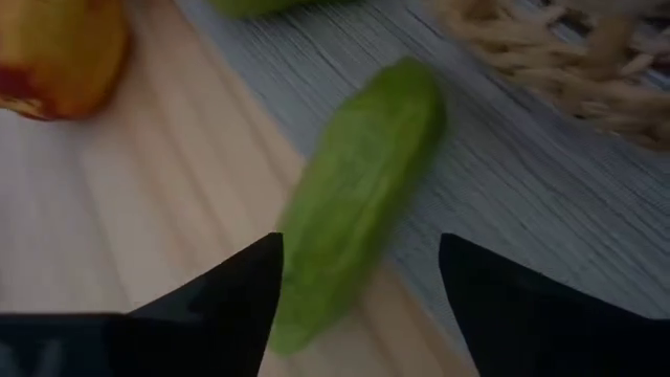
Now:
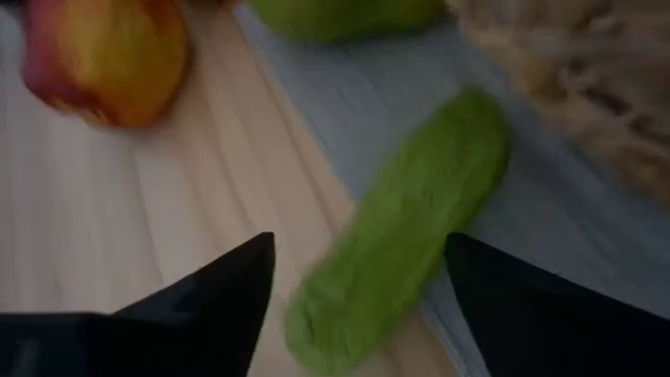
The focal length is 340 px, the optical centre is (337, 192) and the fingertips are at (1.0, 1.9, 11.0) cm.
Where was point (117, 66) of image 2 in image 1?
[49, 48]
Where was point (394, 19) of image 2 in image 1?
out of view
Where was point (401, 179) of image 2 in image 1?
[339, 143]
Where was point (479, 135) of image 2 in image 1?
[413, 101]
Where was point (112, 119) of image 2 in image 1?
[48, 109]
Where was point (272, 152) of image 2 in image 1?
[226, 132]
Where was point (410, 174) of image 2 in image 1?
[348, 138]
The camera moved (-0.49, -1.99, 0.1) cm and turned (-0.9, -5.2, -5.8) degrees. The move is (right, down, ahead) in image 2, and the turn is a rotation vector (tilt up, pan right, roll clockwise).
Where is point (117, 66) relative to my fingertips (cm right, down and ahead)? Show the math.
Same point in image 1: (49, 48)
Lens distortion: small
Corrected for the turn = (49, 48) rotated by (0.9, 5.2, 5.8) degrees = (111, 26)
Parallax in y = 26 - 66 = -40 px
Pixels from centre = 26 - 192 = -166 px
Depth = (focal length × move down - pixels from centre × move ahead) / parallax = (340 × (-1.99) - (-166) × 0.1) / (-40) = (-676.6 - (-16.6)) / (-40) = -660 / (-40) = 16.5 cm
Right of the camera ≈ -10.8 cm
Down from the camera ≈ -6.2 cm
Offset = (right, down, depth) - fingertips = (-10.8, -6.2, 16.5) - (1.0, 1.9, 11.0) = (-11.8, -8.1, 5.5) cm
Would closing now pinch that exact spot? no
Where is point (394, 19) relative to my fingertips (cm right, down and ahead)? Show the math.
Same point in image 1: out of view, so can't triangulate
Depth by eye ≈ 16.1 cm
Right of the camera = (x - centre x) × depth / focal length = (394 - 337) × 16.1 / 340 = 2.7 cm
Down from the camera = (y - centre y) × depth / focal length = (19 - 192) × 16.1 / 340 = -8.2 cm
Offset = (right, down, depth) - fingertips = (2.7, -8.2, 16.1) - (1.0, 1.9, 11.0) = (1.7, -10.1, 5.1) cm
Would closing now pinch that exact spot? no
